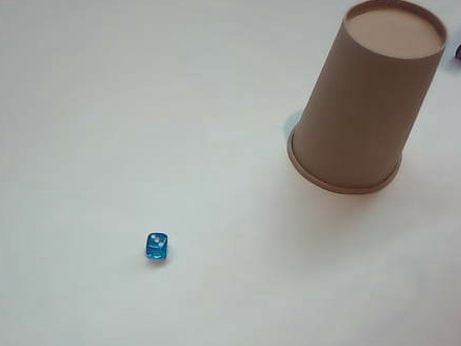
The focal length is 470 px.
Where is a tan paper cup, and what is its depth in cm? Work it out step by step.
Pixel: (349, 137)
Edge pixels: (320, 73), (415, 117)
Apparent span = sqrt((415 - 320)^2 + (117 - 73)^2) = 105 px
Real span: about 5.7 cm
Distance = focal length * real span / apparent span = 470 * 5.7 / 105 = 25.5 cm
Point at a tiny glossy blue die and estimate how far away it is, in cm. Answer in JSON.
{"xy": [156, 241], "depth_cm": 26.4}
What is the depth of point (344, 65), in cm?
25.1
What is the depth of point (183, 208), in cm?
29.2
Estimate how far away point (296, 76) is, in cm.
36.4
